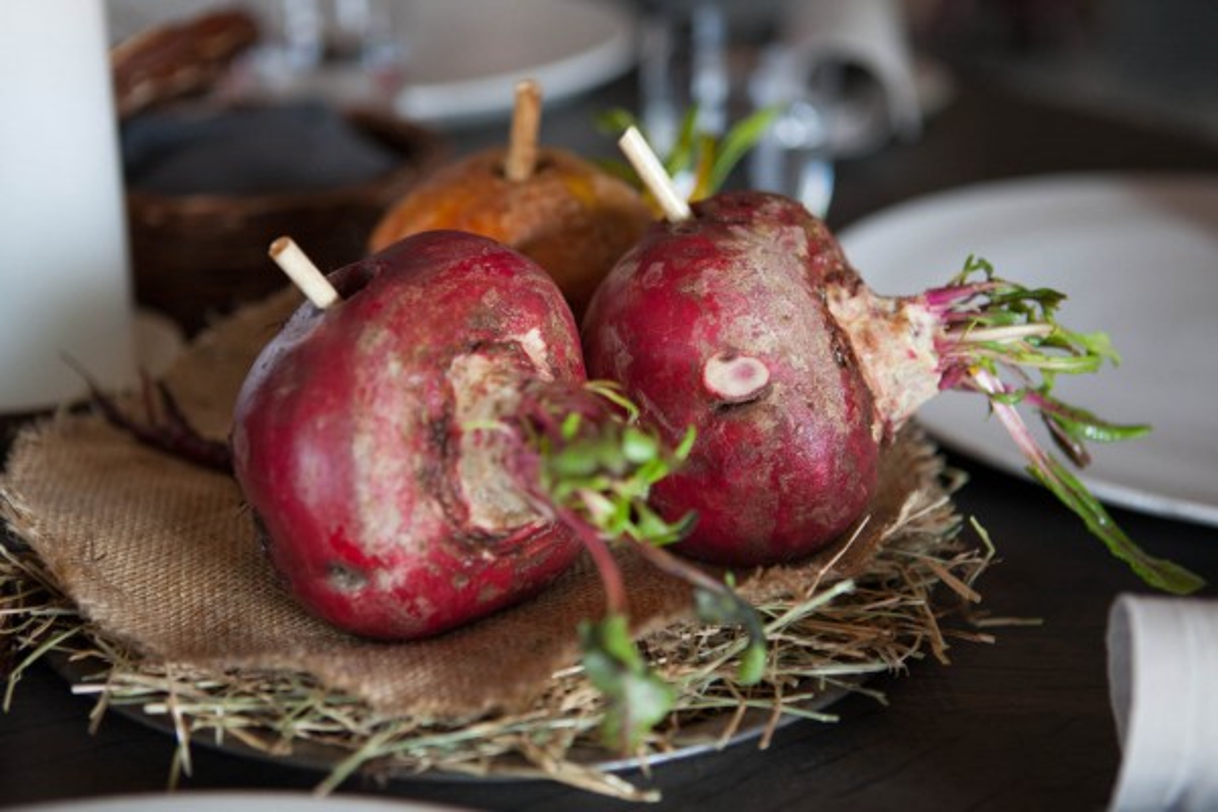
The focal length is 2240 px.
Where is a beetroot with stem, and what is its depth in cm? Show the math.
Position in the image: (821, 376)
Endpoints: (583, 327), (1137, 431)
Span in the image = √((1137 - 583)² + (431 - 327)²) = 564 px
Physical span ≈ 15.8 cm
Distance = focal length · physical span / span in the image = 2240 · 15.8 / 564 = 62.8 cm
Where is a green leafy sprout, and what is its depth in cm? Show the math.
Position in the image: (605, 516)
Endpoints: (581, 390), (666, 715)
Span in the image = √((666 - 581)² + (715 - 390)²) = 336 px
Physical span ≈ 8.2 cm
Distance = focal length · physical span / span in the image = 2240 · 8.2 / 336 = 54.7 cm
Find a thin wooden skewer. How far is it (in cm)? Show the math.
Position in the image: (524, 132)
Endpoints: (518, 181), (530, 80)
Span in the image = √((530 - 518)² + (181 - 80)²) = 102 px
Physical span ≈ 3.3 cm
Distance = focal length · physical span / span in the image = 2240 · 3.3 / 102 = 72.5 cm
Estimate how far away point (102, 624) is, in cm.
60.3
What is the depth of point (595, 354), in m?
0.638
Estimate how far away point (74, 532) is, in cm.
65.1
